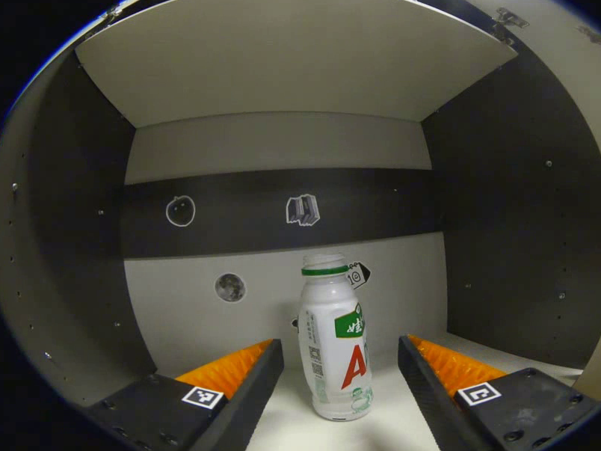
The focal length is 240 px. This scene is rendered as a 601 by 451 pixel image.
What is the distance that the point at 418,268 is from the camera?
0.339m

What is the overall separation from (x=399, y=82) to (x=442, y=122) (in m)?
0.114

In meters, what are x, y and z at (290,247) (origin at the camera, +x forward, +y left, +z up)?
(0.322, 0.014, -0.033)

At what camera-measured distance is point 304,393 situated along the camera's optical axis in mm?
235

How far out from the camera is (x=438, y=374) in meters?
0.081

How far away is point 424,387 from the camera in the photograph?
0.255 feet

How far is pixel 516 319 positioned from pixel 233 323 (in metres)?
0.390

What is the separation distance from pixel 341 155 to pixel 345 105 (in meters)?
0.097

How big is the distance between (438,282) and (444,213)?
13.2 centimetres

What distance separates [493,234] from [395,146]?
0.727ft

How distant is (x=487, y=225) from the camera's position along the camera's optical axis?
0.249 metres

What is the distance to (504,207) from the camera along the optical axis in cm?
21.7

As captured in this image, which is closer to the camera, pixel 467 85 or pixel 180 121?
pixel 467 85

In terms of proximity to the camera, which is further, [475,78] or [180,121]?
[180,121]

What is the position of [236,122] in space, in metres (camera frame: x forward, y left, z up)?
(0.331, 0.104, 0.179)

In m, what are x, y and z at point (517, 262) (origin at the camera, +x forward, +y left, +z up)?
(0.199, -0.261, -0.053)

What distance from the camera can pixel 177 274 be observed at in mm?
302

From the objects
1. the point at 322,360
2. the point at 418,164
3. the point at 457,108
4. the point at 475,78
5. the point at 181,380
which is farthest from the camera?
the point at 418,164

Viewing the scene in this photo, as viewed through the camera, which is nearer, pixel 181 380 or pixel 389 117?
pixel 181 380

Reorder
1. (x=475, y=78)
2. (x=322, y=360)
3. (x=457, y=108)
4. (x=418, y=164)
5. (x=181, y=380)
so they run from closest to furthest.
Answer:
(x=181, y=380) < (x=322, y=360) < (x=475, y=78) < (x=457, y=108) < (x=418, y=164)

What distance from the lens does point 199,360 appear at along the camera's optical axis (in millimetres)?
293

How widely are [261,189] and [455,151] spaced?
0.297 m

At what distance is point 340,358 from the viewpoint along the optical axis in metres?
0.167
